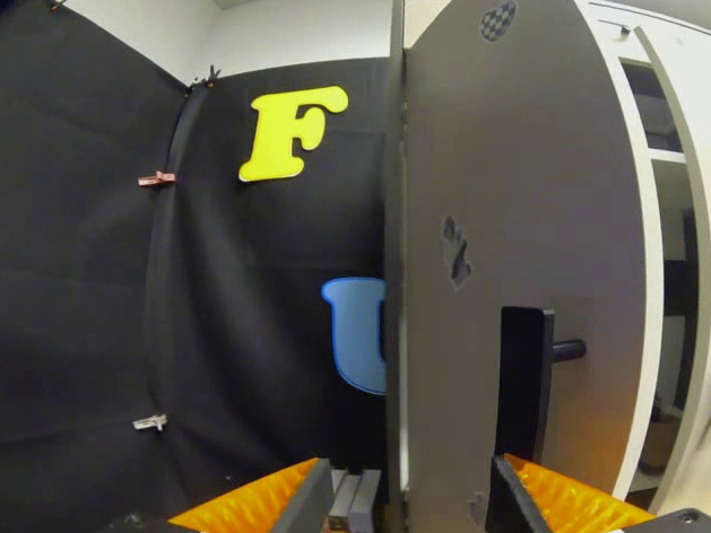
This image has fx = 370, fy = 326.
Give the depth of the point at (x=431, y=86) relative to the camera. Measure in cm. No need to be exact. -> 32
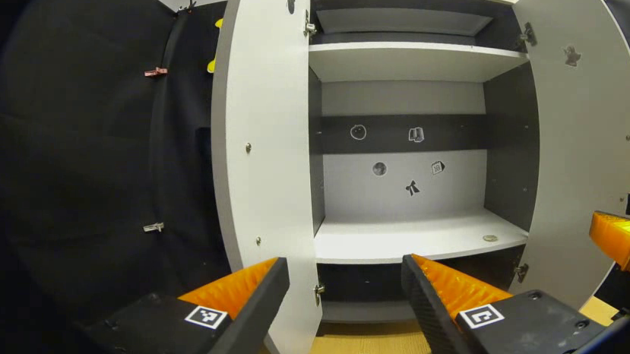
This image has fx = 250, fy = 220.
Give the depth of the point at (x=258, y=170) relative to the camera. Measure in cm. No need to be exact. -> 22
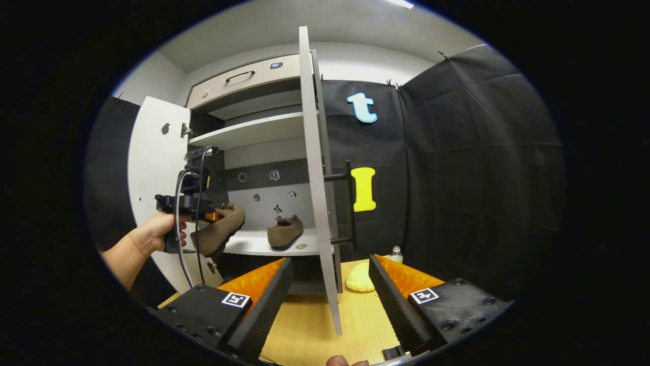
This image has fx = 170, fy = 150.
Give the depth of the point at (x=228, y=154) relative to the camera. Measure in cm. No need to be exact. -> 72
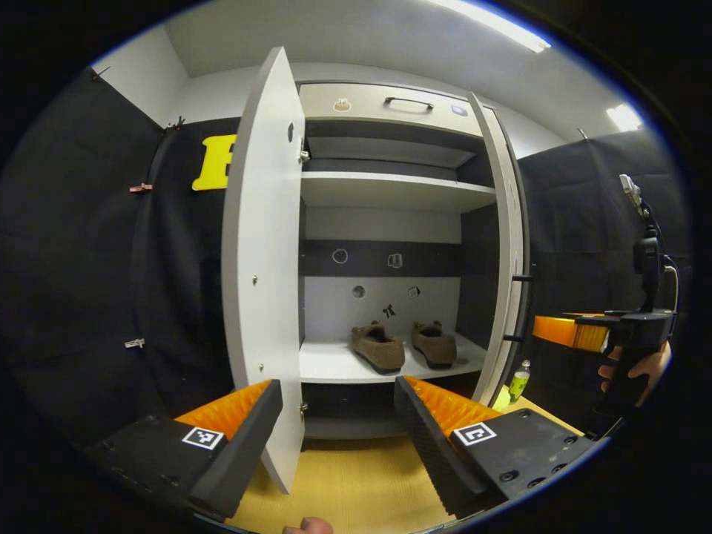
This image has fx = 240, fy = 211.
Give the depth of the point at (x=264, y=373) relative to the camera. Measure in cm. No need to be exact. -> 20
